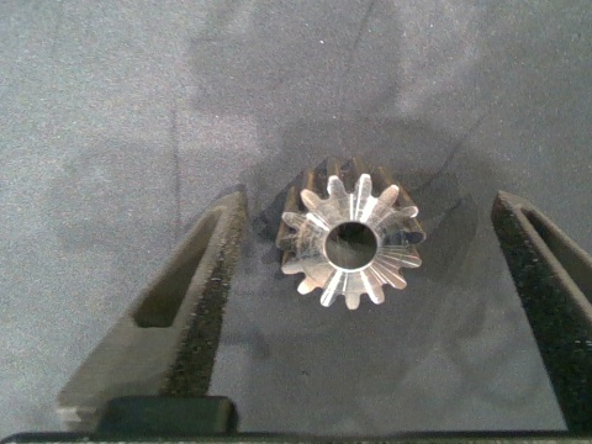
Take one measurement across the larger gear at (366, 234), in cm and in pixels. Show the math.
Real span ≈ 3.9 cm
Endpoints: (280, 226), (420, 240)
Span in pixels = sqrt((420 - 280)^2 + (240 - 226)^2) = 141 px
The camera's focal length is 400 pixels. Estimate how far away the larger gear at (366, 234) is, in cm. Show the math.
Depth = focal length * real span / span in pixels = 400 * 3.9 / 141 = 11.1 cm
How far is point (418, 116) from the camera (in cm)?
12.5
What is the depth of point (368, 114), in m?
0.124
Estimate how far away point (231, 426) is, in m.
0.062
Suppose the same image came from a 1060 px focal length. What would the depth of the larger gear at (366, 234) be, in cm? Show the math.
Depth = focal length * real span / span in pixels = 1060 * 3.9 / 141 = 29.3 cm
